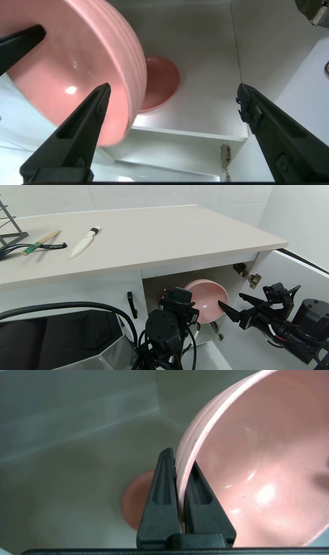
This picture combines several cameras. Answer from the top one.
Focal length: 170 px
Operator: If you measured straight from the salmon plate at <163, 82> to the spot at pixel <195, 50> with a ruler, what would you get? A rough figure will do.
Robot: 13 cm
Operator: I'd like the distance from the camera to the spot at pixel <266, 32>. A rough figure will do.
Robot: 23 cm
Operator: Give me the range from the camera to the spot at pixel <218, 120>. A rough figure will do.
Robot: 31 cm
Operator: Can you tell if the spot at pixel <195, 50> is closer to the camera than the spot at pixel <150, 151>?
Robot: Yes
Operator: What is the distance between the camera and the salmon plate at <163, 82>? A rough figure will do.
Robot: 36 cm
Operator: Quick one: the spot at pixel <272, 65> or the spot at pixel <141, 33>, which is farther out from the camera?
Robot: The spot at pixel <141, 33>
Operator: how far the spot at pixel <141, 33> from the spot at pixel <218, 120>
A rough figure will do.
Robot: 34 cm
